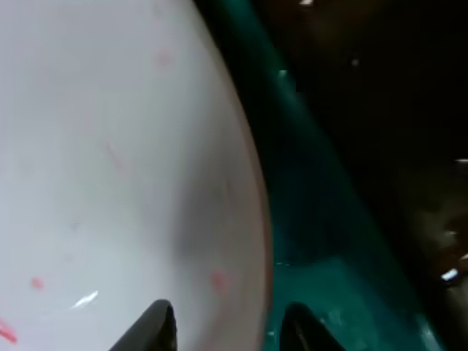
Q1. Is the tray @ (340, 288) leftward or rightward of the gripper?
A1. It's right for the tray @ (340, 288).

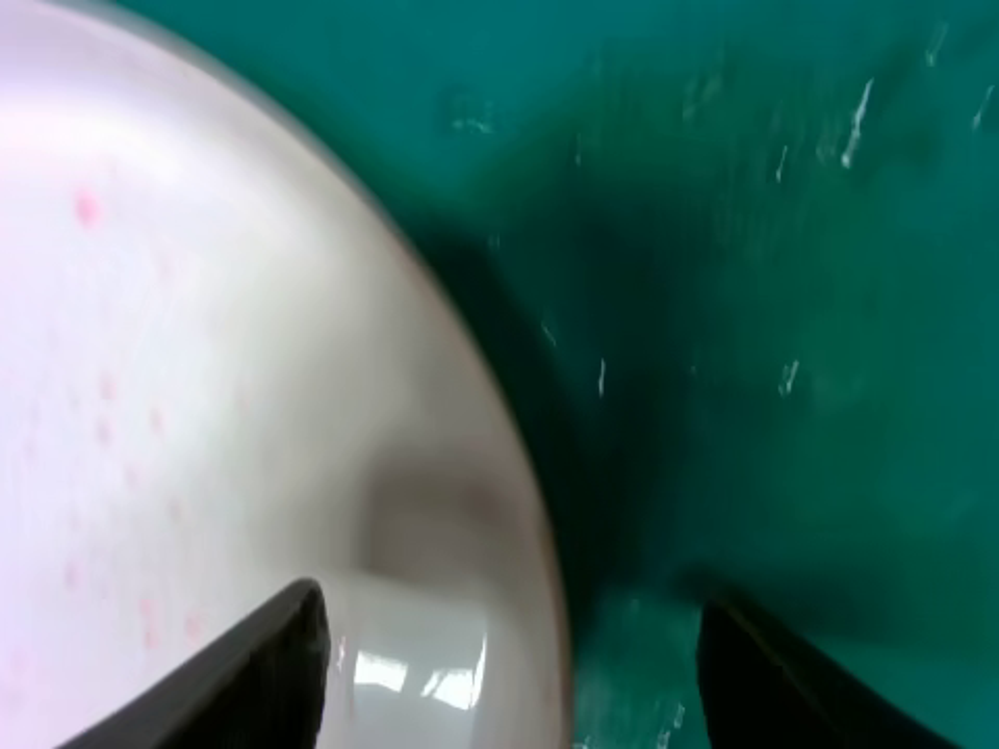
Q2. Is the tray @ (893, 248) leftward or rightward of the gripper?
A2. It's right for the tray @ (893, 248).

